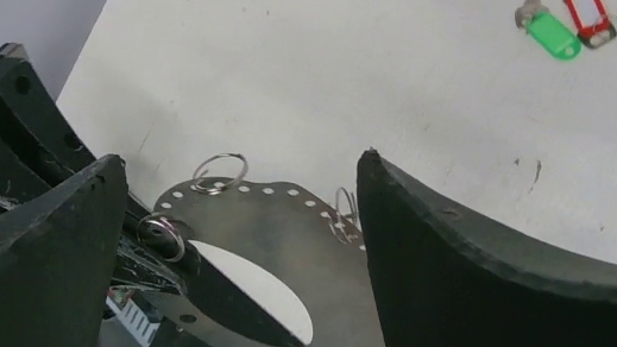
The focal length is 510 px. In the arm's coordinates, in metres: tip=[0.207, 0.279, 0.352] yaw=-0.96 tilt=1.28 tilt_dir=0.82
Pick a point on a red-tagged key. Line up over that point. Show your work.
Red-tagged key: at (595, 25)
Where the gripper would land: (473, 236)
Error right in the picture ≈ 0.113 m
Error up in the picture ≈ 0.156 m
Picture right, in the arm's axes = (cos(yaw), sin(yaw)) = (cos(-0.96), sin(-0.96)) = (0.574, -0.819)
Picture up, in the arm's axes = (-sin(yaw), cos(yaw)) = (0.819, 0.574)
Move = error right × picture right + error up × picture up = 0.113 × (0.574, -0.819) + 0.156 × (0.819, 0.574) = (0.193, -0.003) m
Target = tip + move = (0.207, 0.279) + (0.193, -0.003) = (0.400, 0.276) m
Length of the move = √(0.193² + (-0.003)²) = 0.193 m
Lined up already (within 0.02 m)? 0.193 ≥ 0.02, so no
